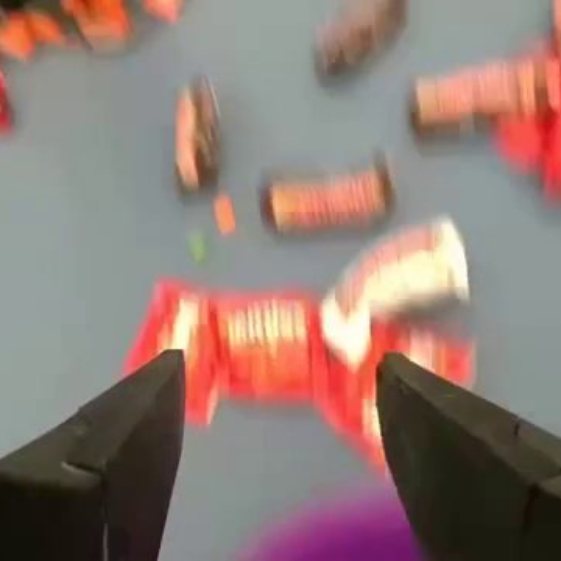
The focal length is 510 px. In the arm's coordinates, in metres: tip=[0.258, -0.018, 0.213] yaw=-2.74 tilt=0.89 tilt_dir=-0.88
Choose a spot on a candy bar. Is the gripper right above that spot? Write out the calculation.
Candy bar: at (407, 275)
Spot straight below the gripper: (378, 479)
Gap right in the image ≈ 0.033 m
Gap up in the image ≈ 0.109 m
Image right, in the arm's axes = (cos(yaw), sin(yaw)) = (cos(-2.74), sin(-2.74)) = (-0.920, -0.391)
Image up, in the arm's axes = (-sin(yaw), cos(yaw)) = (0.391, -0.920)
Move = gap right × image right + gap up × image up = 0.033 × (-0.920, -0.391) + 0.109 × (0.391, -0.920) = (0.012, -0.113) m
New position = tip + move = (0.258, -0.018) + (0.012, -0.113) = (0.270, -0.131) m
Distance to move = √(0.012² + (-0.113)²) = 0.114 m
Lined up (within 0.02 m)? 0.114 ≥ 0.02, so no
